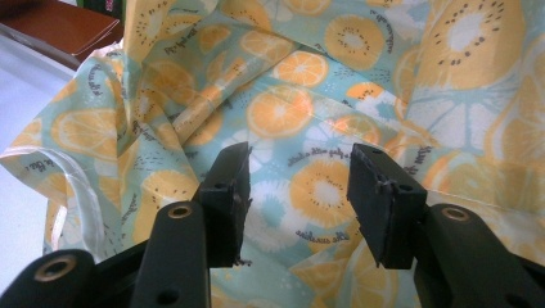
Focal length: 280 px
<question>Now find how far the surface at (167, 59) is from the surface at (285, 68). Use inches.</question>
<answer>about 4.0 in</answer>
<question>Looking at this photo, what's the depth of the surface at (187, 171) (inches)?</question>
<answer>about 5.8 in</answer>
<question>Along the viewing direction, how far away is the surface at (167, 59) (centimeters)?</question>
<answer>about 23.5 cm</answer>
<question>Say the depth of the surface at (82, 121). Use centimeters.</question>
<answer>about 14.8 cm</answer>
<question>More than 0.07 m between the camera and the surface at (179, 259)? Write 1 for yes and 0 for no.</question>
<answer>0</answer>
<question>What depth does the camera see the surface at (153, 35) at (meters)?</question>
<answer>about 0.186 m</answer>
